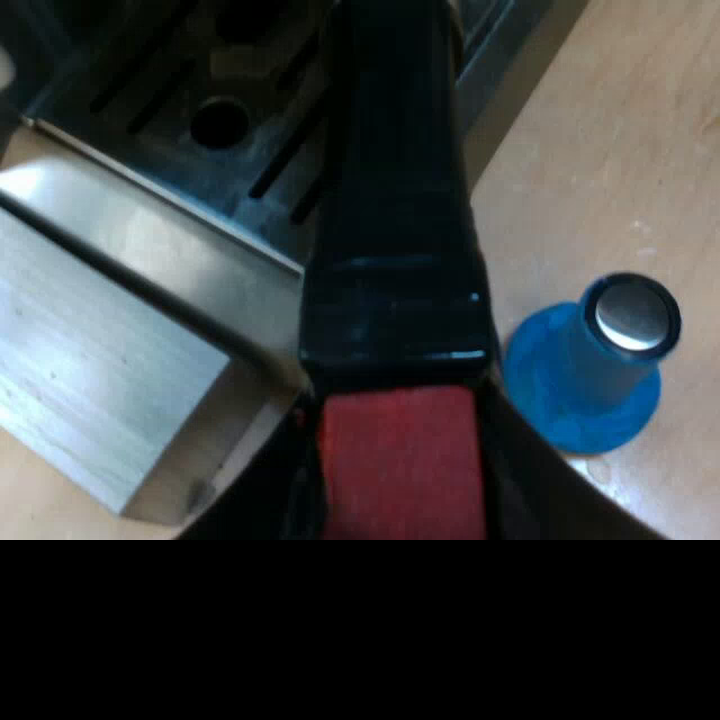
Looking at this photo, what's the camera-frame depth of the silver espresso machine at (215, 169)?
Maybe 21.1 centimetres.
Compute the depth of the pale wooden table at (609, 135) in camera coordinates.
Approximately 27.3 centimetres.
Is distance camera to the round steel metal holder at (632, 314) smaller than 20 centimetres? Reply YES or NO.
YES.
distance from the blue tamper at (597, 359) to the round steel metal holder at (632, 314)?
My estimate is 1.5 centimetres.
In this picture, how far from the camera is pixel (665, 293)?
The camera is 17.5 centimetres from pixel (665, 293).
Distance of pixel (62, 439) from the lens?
Pixel (62, 439) sits about 18.7 centimetres away.
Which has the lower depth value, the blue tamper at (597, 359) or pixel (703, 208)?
The blue tamper at (597, 359) sits closer.
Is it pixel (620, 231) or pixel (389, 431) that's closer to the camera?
Pixel (389, 431) is in front.
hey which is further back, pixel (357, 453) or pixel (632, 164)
Pixel (632, 164).
